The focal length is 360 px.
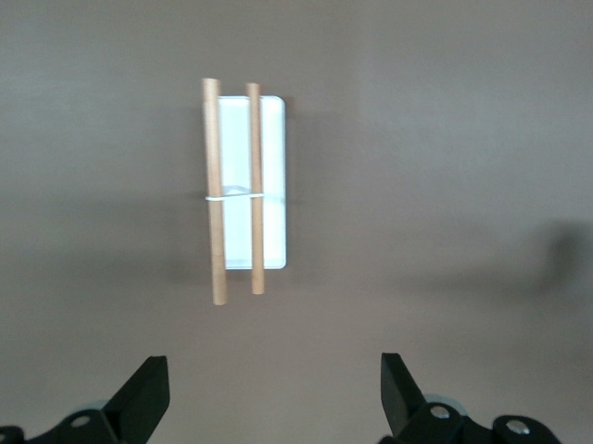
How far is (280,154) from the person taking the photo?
495mm

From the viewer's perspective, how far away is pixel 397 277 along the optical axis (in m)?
0.54

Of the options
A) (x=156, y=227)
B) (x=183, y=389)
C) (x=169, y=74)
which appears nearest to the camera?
(x=169, y=74)

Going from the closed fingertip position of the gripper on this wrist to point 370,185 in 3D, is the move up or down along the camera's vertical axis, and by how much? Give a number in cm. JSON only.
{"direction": "up", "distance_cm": 12.0}

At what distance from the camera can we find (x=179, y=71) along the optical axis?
0.47 m

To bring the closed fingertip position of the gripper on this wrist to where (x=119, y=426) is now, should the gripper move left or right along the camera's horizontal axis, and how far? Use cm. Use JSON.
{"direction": "left", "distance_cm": 4.6}

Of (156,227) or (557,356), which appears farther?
(557,356)

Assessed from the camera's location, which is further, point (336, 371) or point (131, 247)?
point (336, 371)

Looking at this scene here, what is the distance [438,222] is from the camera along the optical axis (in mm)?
526

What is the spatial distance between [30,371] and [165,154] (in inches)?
15.71

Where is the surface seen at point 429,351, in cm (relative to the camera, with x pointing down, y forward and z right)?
(19.9, 56.5, 20.6)

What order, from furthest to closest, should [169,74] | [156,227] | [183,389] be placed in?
[183,389] > [156,227] > [169,74]

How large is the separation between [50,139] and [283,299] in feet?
1.29

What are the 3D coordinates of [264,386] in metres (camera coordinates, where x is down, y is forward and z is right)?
(0.254, 0.566, -0.055)

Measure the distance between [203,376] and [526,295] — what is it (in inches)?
20.43

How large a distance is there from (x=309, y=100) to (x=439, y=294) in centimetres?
34.7

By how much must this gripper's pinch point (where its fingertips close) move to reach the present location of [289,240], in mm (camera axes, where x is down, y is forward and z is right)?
(-42, 359, -4)

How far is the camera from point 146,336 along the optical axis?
1.784 feet

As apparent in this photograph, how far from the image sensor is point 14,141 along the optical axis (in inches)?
19.08

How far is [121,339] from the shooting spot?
0.54m

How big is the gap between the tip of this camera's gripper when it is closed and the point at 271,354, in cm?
41.7

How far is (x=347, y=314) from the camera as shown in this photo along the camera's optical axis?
548mm

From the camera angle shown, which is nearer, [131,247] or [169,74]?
[169,74]

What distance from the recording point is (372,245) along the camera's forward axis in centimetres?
52.9

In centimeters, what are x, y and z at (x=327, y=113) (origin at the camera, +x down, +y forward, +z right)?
(-15.5, 49.2, 3.9)

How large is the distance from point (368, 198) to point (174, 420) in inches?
18.34

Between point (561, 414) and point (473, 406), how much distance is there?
152mm
